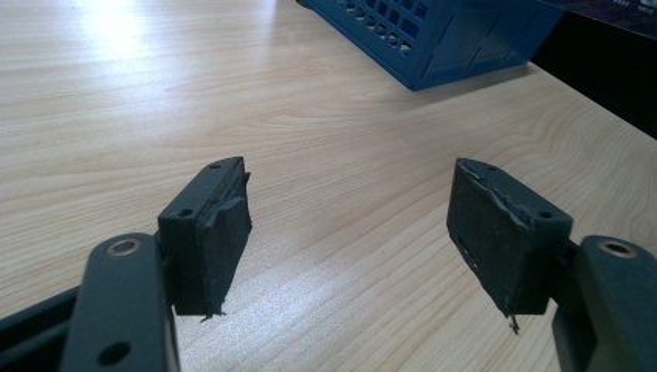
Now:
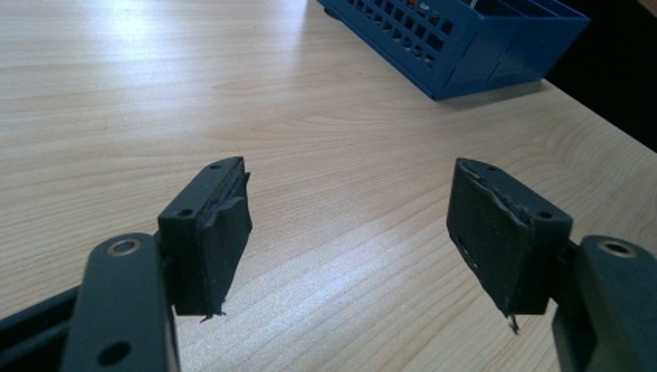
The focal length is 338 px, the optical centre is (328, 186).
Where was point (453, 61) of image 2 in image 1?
[429, 48]
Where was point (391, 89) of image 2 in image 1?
[365, 81]
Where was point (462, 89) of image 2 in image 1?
[442, 77]
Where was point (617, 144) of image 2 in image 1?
[606, 128]
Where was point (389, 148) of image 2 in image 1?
[362, 146]
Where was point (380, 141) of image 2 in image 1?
[352, 139]
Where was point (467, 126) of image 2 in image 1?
[447, 117]
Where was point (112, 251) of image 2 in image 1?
on the gripper
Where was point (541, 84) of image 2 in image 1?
[526, 68]
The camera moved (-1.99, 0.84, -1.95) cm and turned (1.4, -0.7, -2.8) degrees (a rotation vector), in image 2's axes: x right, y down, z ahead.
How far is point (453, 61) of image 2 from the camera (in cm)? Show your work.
In image 1: (429, 48)
Lens distortion: small
Without the rotation = (429, 48) rotated by (-1.4, 0.7, 2.8) degrees = (439, 62)
Disparity in x = 439 − 453 = -14 px
Pixels from centre = 439 − 328 = 111 px
Depth = (focal length × move right − pixels from centre × move ahead) / disparity = (338 × (-1.99) − 111 × (-1.95)) / (-14) = (-672.62 − (-216.45)) / (-14) = -456.17 / (-14) = 32.6 cm
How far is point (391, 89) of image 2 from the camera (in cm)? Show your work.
In image 1: (365, 81)
Lens distortion: small
Without the rotation = (365, 81) rotated by (-1.4, 0.7, 2.8) degrees = (374, 92)
Disparity in x = 374 − 391 = -17 px
Pixels from centre = 374 − 328 = 46 px
Depth = (focal length × move right − pixels from centre × move ahead) / disparity = (338 × (-1.99) − 46 × (-1.95)) / (-17) = (-672.62 − (-89.7)) / (-17) = -582.92 / (-17) = 34.3 cm
